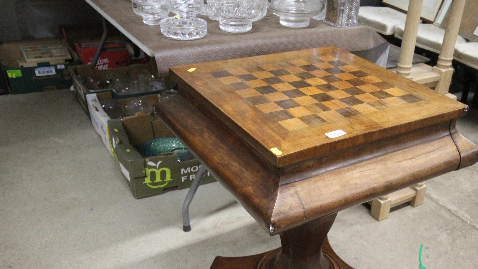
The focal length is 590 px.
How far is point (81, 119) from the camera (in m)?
2.53
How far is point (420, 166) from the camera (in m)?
1.25
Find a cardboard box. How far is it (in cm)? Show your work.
Position in the image: (149, 167)
Endpoints: (108, 122), (186, 188)
Span in pixels = sqrt((186 - 108)**2 + (188 - 122)**2) = 102 px
Actual span ~ 34.8 cm
Depth = focal length * actual span / span in pixels = 590 * 34.8 / 102 = 201.3 cm
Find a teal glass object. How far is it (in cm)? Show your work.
Position in the image: (165, 148)
Endpoints: (139, 146), (191, 153)
Span in pixels = sqrt((191 - 139)**2 + (153 - 146)**2) = 52 px
Actual span ~ 18.7 cm
Depth = focal length * actual span / span in pixels = 590 * 18.7 / 52 = 212.2 cm
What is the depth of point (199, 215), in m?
1.99
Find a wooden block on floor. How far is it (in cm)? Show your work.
Position in the image: (398, 200)
Endpoints: (370, 212), (426, 188)
Span in pixels = sqrt((426 - 370)**2 + (212 - 188)**2) = 61 px
Actual span ~ 21.1 cm
Depth = focal length * actual span / span in pixels = 590 * 21.1 / 61 = 204.1 cm
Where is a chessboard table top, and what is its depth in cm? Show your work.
Position in the image: (313, 101)
Endpoints: (182, 91), (463, 111)
Span in pixels = sqrt((463 - 182)**2 + (111 - 91)**2) = 282 px
Actual span ~ 60.2 cm
Depth = focal length * actual span / span in pixels = 590 * 60.2 / 282 = 126.0 cm
